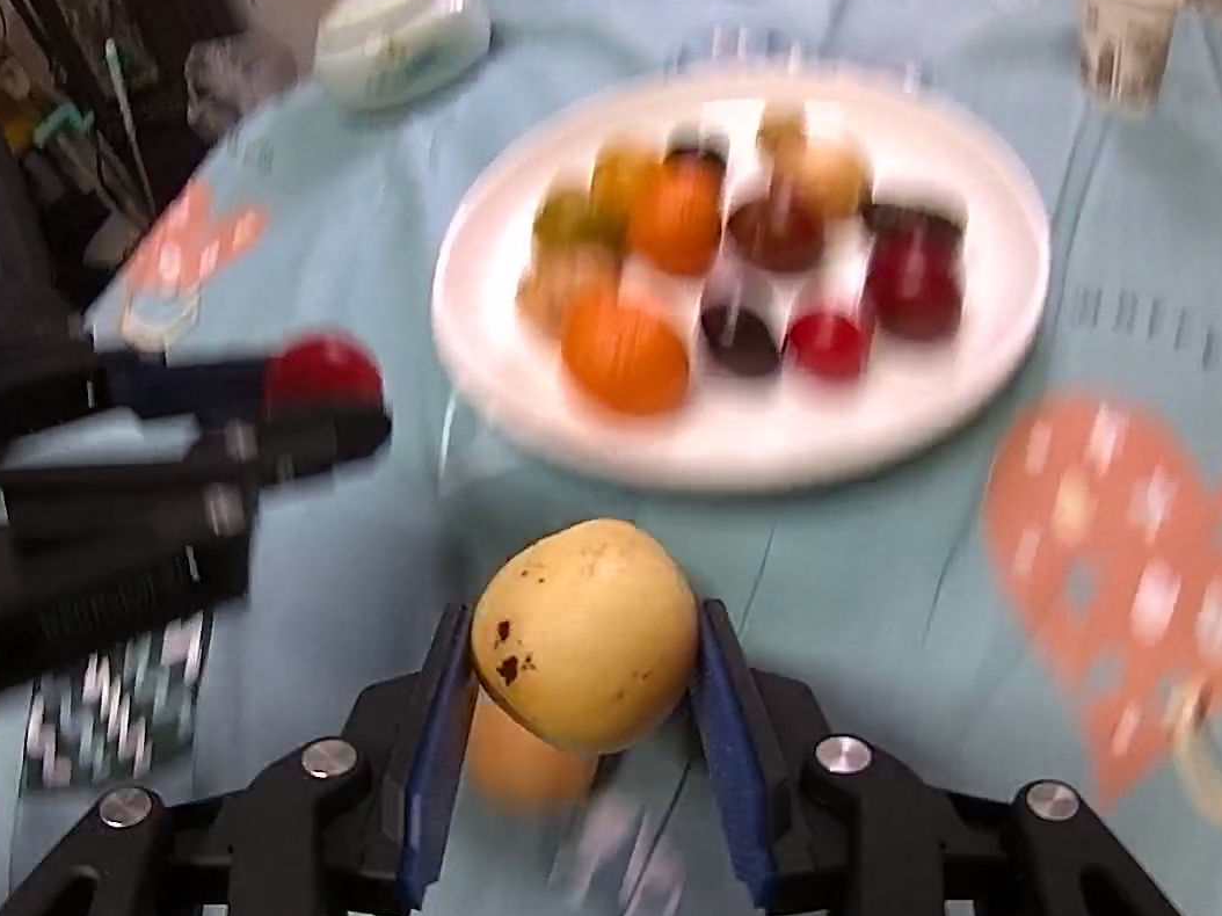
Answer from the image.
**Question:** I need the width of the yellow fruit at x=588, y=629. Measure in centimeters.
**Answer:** ~3.4 centimetres

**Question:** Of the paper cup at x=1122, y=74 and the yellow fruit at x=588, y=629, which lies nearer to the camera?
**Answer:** the yellow fruit

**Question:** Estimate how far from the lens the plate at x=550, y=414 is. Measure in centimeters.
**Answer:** ~24.8 centimetres

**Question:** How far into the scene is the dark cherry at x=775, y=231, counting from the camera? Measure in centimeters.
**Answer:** ~25.6 centimetres

